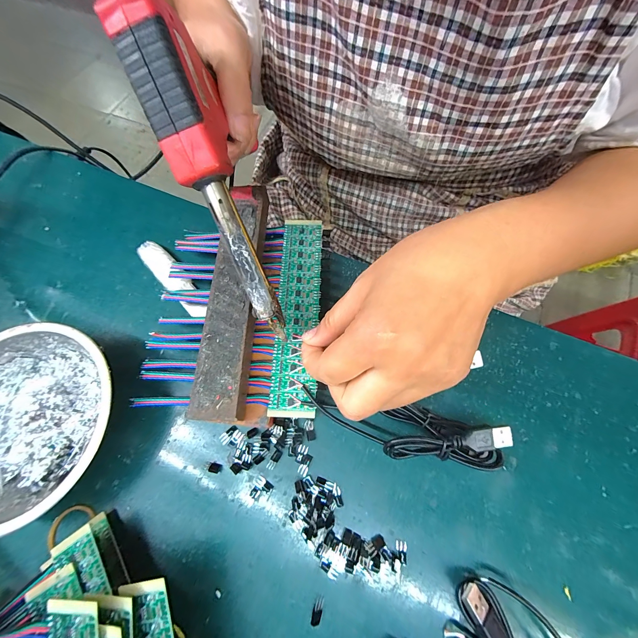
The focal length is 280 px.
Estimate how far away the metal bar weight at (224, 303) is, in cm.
21.8
